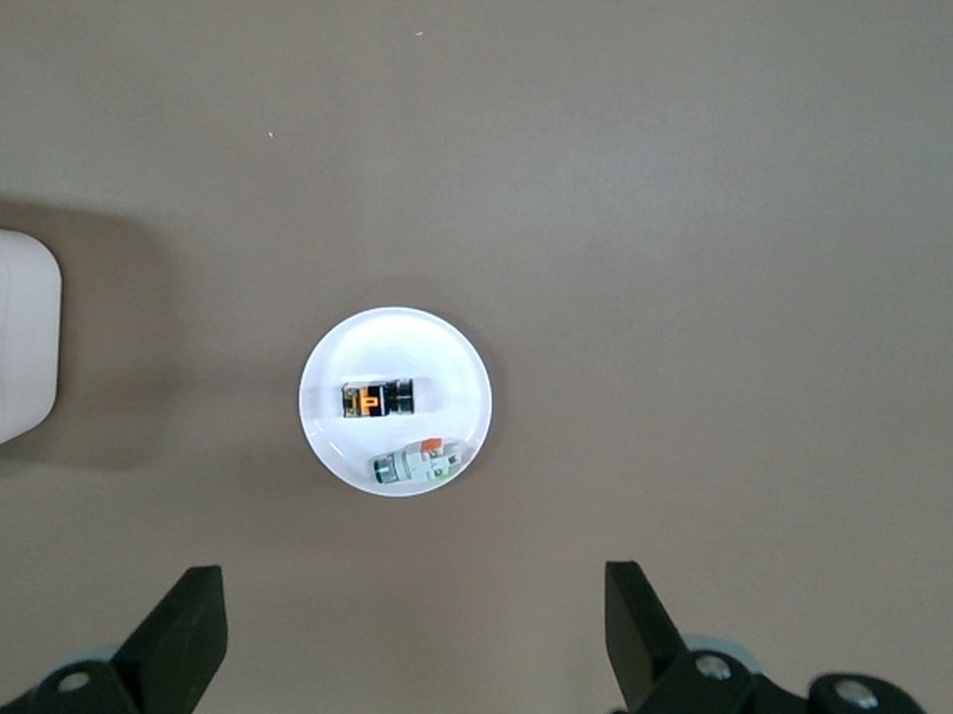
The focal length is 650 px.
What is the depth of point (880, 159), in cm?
59.5
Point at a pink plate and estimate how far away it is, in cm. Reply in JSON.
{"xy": [336, 447], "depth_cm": 63.5}
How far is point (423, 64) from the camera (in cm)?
59.9
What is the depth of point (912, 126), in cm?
59.1
